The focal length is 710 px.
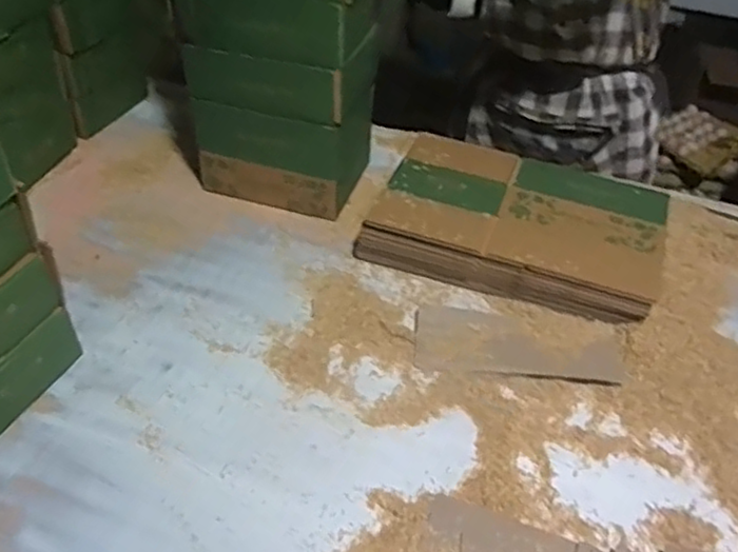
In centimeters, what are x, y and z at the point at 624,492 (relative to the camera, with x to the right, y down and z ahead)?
(31.2, 26.4, 86.4)

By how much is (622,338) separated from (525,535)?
34.3cm

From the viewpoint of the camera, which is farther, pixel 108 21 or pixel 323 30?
pixel 108 21

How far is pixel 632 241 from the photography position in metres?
1.073

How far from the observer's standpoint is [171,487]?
830 millimetres

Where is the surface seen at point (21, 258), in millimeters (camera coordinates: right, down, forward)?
(-409, -20, 834)

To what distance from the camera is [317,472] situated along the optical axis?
0.856 m

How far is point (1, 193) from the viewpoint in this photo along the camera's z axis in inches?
30.23

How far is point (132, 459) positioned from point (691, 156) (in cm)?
218.5

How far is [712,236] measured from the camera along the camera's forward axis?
47.79 inches

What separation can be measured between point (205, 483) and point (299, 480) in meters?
0.111

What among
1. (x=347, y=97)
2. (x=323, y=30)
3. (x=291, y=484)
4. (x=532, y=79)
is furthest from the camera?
(x=532, y=79)

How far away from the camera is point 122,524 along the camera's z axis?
2.619ft

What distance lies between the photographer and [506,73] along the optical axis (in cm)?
124.6

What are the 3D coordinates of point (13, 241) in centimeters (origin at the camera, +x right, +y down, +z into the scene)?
(-41.0, -4.0, 81.7)

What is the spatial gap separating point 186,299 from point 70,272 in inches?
7.19

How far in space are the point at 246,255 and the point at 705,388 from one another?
70.6 cm

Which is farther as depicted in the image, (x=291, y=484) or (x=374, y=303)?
(x=374, y=303)

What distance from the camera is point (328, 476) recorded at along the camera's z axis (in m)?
0.852

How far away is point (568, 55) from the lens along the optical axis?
1.173 meters

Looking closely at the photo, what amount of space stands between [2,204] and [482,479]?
635 mm

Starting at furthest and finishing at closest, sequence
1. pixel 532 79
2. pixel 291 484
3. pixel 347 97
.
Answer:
1. pixel 532 79
2. pixel 347 97
3. pixel 291 484

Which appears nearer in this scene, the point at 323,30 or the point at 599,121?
the point at 323,30
